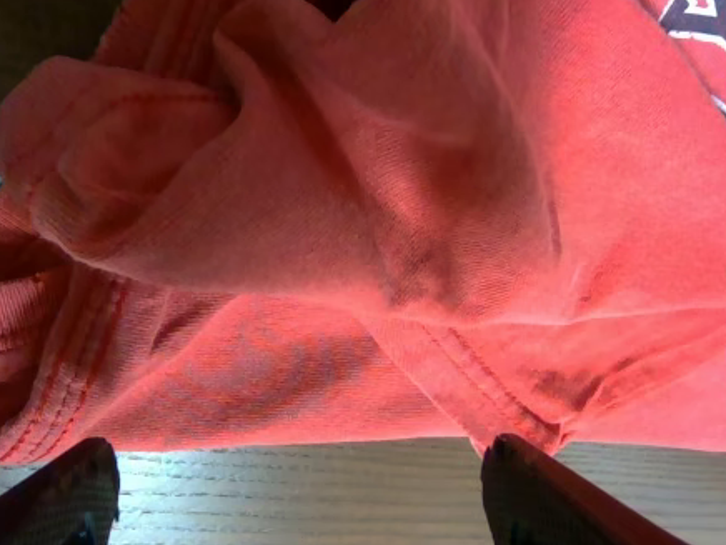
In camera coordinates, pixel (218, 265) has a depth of 9.3 centimetres.
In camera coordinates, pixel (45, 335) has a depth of 10.4 centimetres.
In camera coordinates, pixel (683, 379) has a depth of 20.7 centimetres.
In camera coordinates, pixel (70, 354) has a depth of 10.4 centimetres.
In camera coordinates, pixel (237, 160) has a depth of 9.2 centimetres.
